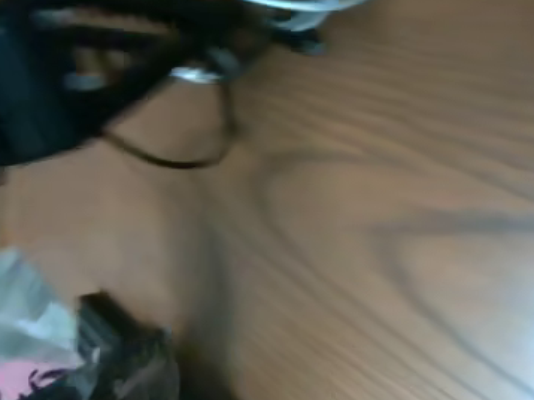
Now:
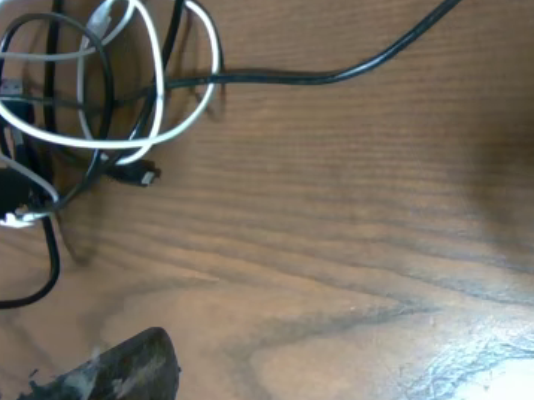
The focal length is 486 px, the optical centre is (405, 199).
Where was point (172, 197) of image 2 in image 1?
[338, 71]
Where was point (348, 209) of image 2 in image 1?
[518, 105]
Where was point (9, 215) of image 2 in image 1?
[196, 71]
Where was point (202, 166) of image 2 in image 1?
[370, 42]
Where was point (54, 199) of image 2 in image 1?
[233, 60]
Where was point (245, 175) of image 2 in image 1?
[412, 55]
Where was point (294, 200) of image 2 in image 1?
[461, 88]
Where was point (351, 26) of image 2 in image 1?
out of view
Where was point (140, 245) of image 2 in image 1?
[304, 114]
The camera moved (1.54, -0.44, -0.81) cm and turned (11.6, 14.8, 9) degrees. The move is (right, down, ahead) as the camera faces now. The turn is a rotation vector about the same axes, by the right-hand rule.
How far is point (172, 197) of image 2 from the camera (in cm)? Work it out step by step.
Same point in image 1: (338, 71)
Lens distortion: small
Corrected for the turn = (338, 71) rotated by (-11.6, -14.8, -9) degrees = (194, 189)
Disparity in x = 194 - 172 = 22 px
Pixels from centre = 194 - 405 = -211 px
Depth = (focal length * move right - pixels from centre * move ahead) / disparity = (486 * 1.54 - (-211) * (-0.81)) / 22 = (748.44 - 170.91) / 22 = 577.53 / 22 = 26.3 cm
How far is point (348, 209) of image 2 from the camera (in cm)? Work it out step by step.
Same point in image 1: (518, 105)
Lens distortion: small
Corrected for the turn = (518, 105) rotated by (-11.6, -14.8, -9) degrees = (382, 200)
Disparity in x = 382 - 348 = 34 px
Pixels from centre = 382 - 405 = -23 px
Depth = (focal length * move right - pixels from centre * move ahead) / disparity = (486 * 1.54 - (-23) * (-0.81)) / 34 = (748.44 - 18.63) / 34 = 729.81 / 34 = 21.5 cm
